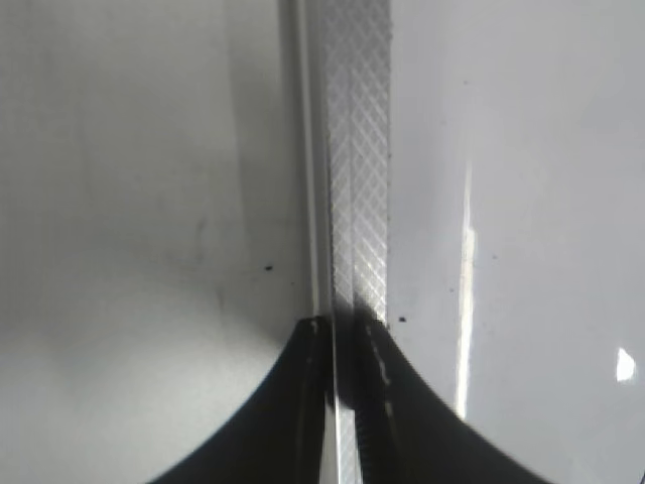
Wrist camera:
measured distance point column 389, row 269 to point column 9, row 29 (centimetres): 9.2
distance from camera to point column 217, row 165 (centimetres): 10.7
depth to point column 386, row 219 (centimetres): 11.5
measured depth of point column 97, row 99 (centimetres): 9.6
point column 9, row 29 camera distance (centimetres): 8.7
camera depth of point column 369, row 61 (centimetres): 10.3
